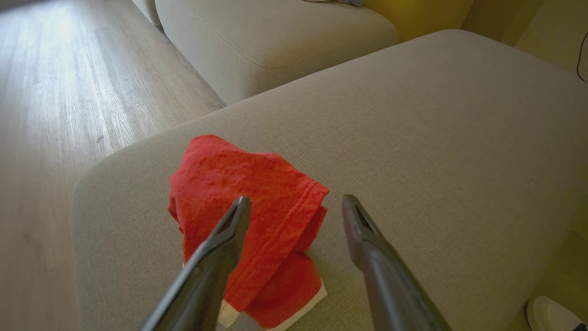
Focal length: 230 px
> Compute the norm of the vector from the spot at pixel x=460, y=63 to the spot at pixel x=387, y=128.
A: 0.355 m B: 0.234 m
A: 0.355 m
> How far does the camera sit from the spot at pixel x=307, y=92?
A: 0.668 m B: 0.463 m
B: 0.463 m
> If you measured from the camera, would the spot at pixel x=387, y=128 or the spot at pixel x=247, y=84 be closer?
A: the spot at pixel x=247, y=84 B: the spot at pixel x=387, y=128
B: the spot at pixel x=387, y=128
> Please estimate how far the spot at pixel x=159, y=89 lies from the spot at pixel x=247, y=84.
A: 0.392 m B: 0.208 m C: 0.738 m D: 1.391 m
C: 0.738 m
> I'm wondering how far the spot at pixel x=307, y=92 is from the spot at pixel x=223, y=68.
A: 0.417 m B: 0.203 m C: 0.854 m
A: 0.417 m
